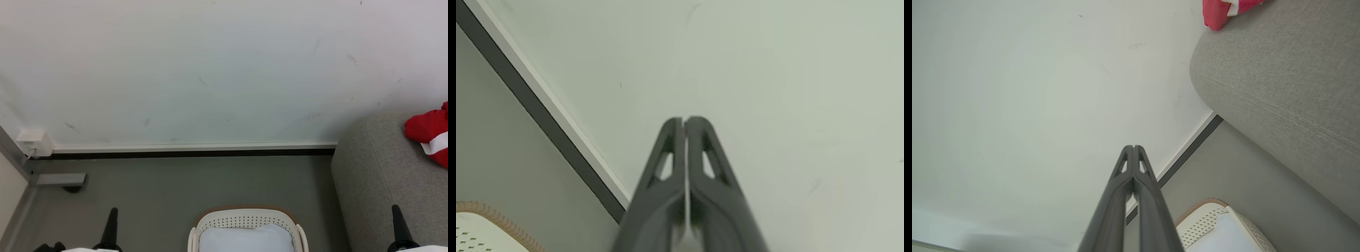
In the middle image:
Calculate the distance from the spot at column 844, row 138 to the spot at column 528, row 199. In cm, please. No need to be exact. Tell me briefly.
I get 57 cm.
Calculate the distance from the spot at column 829, row 165 to the spot at column 647, row 67. In cm, please. No need to be exact. Tell me briefly.
I get 39 cm.
Calculate the distance from the spot at column 893, row 17 to the spot at column 879, row 86. In cm, please. No need to be exact. Tell me briefly.
I get 12 cm.
Work out how far the spot at column 528, row 199 is from the camera's viewpoint. In cm, please. No need to be exact. Tell me briefly.
68 cm or so.
How far away from the viewer does the spot at column 844, row 138 sit? In cm, please. No need to be exact. Tell me briefly.
69 cm from the camera.
Camera-to-spot at column 893, row 17 range? In cm, please. No need to be exact. Tell me briefly.
55 cm, roughly.
Does the gap between the lens and the spot at column 879, row 86 exceed 130 cm? True or false?
false
I want to know how far the spot at column 542, row 221 is from the camera. In cm, please. No need to be exact. Tell me briefly.
It's 70 cm away.
